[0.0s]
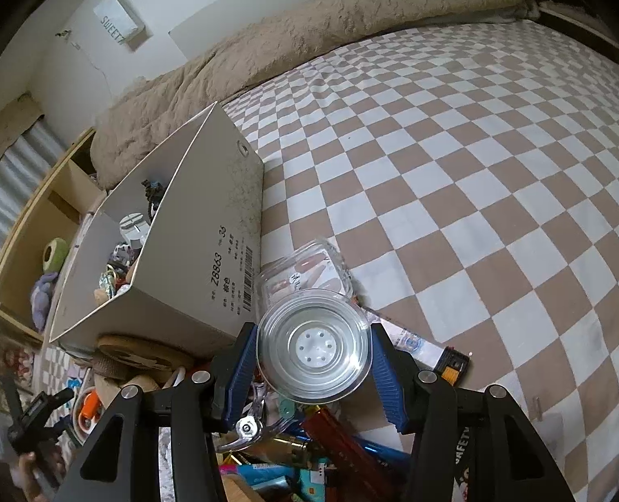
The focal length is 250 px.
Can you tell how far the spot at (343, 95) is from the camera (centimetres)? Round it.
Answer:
36
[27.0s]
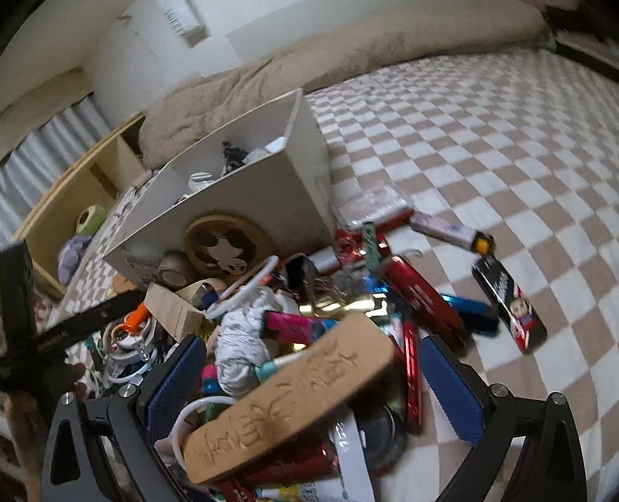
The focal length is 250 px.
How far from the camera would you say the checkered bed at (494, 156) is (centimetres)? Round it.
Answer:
24
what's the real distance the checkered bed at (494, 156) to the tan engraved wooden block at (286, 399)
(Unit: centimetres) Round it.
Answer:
34
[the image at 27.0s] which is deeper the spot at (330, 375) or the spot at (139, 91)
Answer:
spot at (139, 91)
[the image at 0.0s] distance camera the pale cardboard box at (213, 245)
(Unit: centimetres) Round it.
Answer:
18
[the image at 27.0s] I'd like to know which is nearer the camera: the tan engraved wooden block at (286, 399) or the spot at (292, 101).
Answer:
tan engraved wooden block at (286, 399)
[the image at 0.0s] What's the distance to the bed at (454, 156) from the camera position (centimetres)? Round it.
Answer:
20
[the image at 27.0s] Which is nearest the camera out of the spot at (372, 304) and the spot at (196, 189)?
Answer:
spot at (372, 304)
